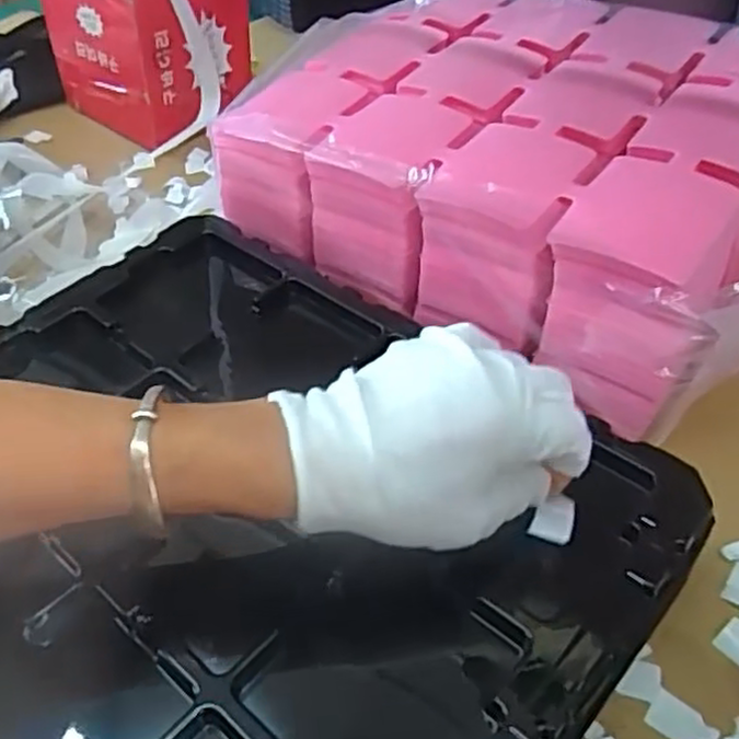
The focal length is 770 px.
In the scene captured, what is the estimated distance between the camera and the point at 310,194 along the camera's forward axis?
483 mm

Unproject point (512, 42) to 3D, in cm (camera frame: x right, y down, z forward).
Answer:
(10.0, -23.1, 54.8)

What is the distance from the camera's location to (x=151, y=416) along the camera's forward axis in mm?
291

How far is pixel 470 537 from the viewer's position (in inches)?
12.03

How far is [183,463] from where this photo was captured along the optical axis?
285 mm

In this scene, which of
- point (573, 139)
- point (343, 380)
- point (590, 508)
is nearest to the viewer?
point (343, 380)

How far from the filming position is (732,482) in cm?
41.8

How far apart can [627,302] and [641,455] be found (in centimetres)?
7.6

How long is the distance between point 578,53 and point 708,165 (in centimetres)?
15.5

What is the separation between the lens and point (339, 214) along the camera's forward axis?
0.477 meters

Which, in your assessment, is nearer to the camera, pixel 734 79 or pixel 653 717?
pixel 653 717

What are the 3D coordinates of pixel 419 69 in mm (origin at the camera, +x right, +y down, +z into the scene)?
(34, -206, 531)

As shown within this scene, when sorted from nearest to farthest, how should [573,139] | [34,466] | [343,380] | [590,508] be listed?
[34,466] < [343,380] < [590,508] < [573,139]

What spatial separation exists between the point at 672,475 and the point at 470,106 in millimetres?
261

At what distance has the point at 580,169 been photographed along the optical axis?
43.3cm

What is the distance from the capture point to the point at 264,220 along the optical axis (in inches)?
20.17

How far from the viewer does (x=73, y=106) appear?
74.7 centimetres

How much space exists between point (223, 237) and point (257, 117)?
0.080 m

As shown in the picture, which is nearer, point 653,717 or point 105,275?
point 653,717

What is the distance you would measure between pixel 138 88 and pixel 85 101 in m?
0.094

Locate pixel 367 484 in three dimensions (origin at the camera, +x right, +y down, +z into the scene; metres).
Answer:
(-0.001, 0.043, 0.290)

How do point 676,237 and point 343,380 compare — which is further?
point 676,237

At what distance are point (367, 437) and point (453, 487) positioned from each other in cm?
3.7
